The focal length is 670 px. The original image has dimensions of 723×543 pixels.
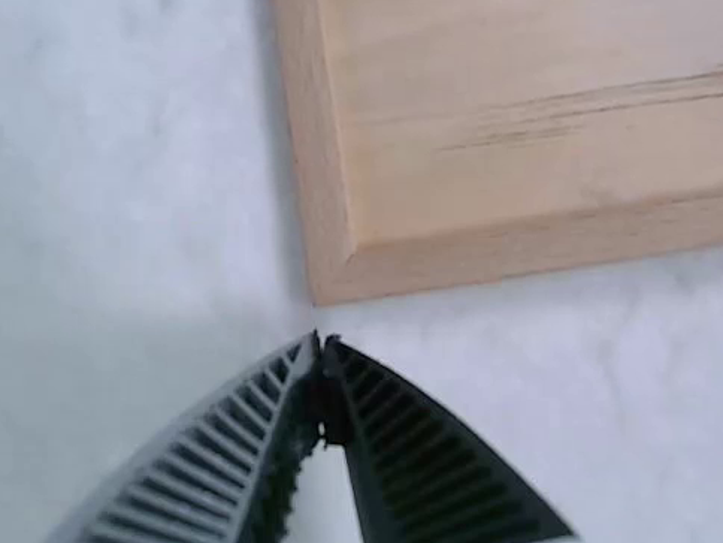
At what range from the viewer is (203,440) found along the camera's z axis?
101mm

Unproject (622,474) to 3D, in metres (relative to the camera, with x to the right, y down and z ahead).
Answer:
(0.052, 0.041, 0.138)

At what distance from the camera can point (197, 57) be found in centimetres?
15.0

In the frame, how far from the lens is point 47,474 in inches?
5.66

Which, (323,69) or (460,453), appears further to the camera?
(323,69)

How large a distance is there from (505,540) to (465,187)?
3.05 inches

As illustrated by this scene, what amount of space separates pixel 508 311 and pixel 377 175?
4.0 cm

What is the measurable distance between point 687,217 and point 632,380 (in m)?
0.036

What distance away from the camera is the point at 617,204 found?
141 millimetres

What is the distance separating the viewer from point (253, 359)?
142 millimetres

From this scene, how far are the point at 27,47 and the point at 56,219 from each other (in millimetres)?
41

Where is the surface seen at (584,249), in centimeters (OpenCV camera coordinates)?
(4.6, -0.5, 14.1)

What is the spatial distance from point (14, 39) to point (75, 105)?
20 mm

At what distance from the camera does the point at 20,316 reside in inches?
5.68

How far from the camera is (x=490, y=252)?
0.466 feet

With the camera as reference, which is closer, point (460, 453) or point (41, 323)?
point (460, 453)

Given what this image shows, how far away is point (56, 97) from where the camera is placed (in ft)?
0.495

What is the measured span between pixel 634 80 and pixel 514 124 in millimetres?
27

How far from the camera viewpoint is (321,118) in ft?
0.484

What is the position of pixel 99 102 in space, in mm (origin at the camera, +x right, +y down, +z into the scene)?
(-59, -38, 150)

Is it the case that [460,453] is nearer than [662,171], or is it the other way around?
[460,453]
